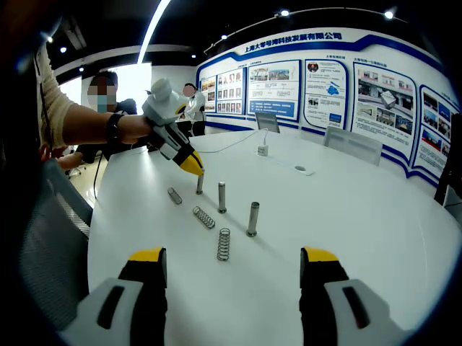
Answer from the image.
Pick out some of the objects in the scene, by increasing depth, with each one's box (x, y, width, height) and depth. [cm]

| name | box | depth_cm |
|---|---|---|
| black wristwatch | [106, 113, 17, 32] | 19.9 |
| metal spring | [217, 228, 13, 33] | 20.1 |
| metal pin | [246, 202, 13, 35] | 21.8 |
| metal spring | [193, 206, 22, 23] | 24.9 |
| metal pin | [218, 182, 9, 31] | 26.9 |
| metal spring | [167, 187, 16, 18] | 29.6 |
| metal pin | [196, 169, 8, 26] | 32.1 |
| white power adapter | [257, 145, 12, 11] | 56.3 |
| gray mesh chair | [323, 126, 60, 40] | 67.7 |
| wall display board | [304, 60, 45, 69] | 147.1 |
| gray mesh chair | [256, 112, 24, 21] | 209.8 |
| wall display board | [248, 60, 53, 62] | 221.0 |
| wall display board | [217, 68, 28, 47] | 301.6 |
| wall display board | [201, 76, 16, 36] | 366.9 |

